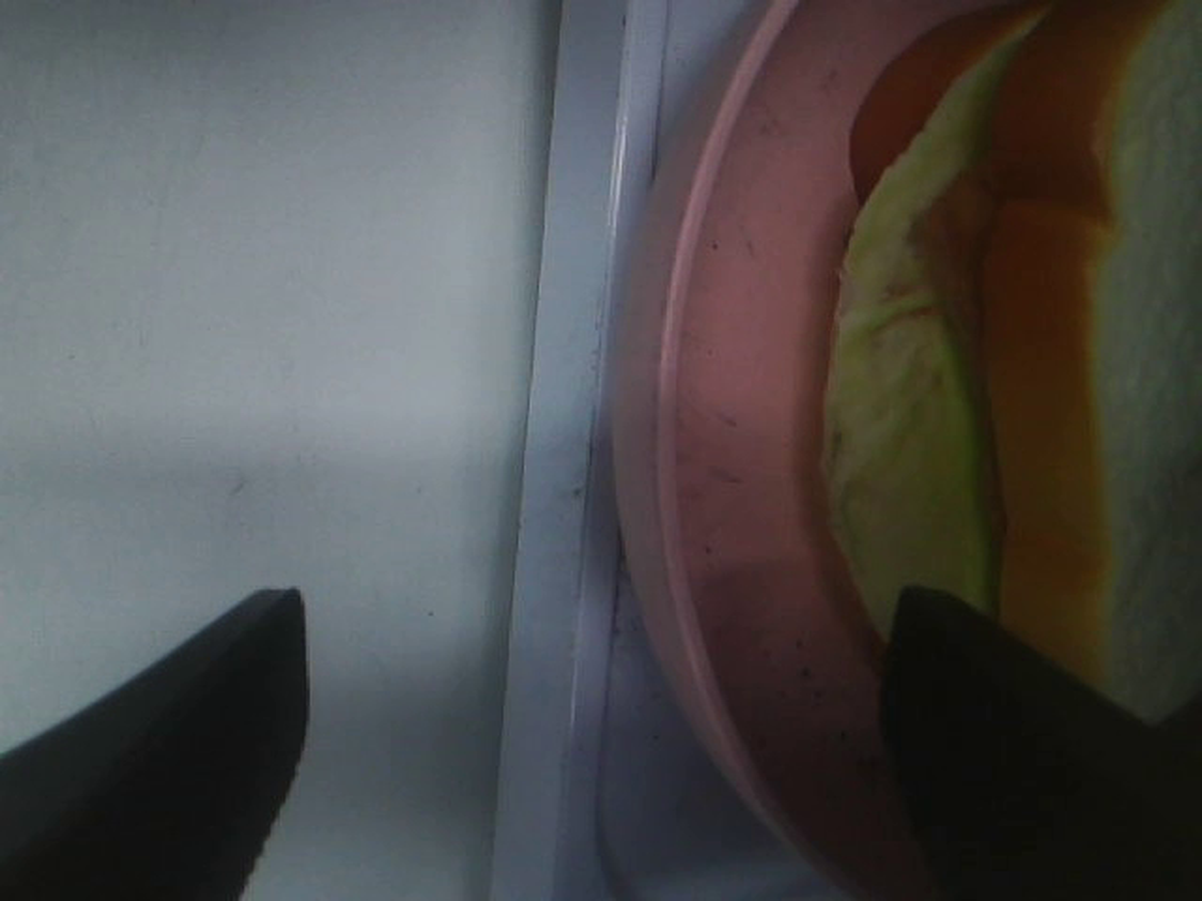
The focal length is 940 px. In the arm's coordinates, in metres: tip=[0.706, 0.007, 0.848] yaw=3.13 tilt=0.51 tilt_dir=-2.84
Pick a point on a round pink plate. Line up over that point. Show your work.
Round pink plate: at (765, 642)
Going straight down, the gripper lands at: (381, 478)
Gap right in the picture ~ 0.053 m
Gap up in the picture ~ -0.022 m
Picture right, in the arm's axes = (cos(yaw), sin(yaw)) = (cos(3.13), sin(3.13)) = (-1.000, 0.012)
Picture up, in the arm's axes = (-sin(yaw), cos(yaw)) = (-0.012, -1.000)
Move = gap right * picture right + gap up * picture up = 0.053 * (-1.000, 0.012) + (-0.022) * (-0.012, -1.000) = (-0.053, 0.023) m
Target = tip + move = (0.706, 0.007) + (-0.053, 0.023) = (0.653, 0.030) m
Length of the move = sqrt((-0.053)**2 + 0.023**2) = 0.058 m
Lined up before moving (within 0.02 m)? 0.058 >= 0.02, so no
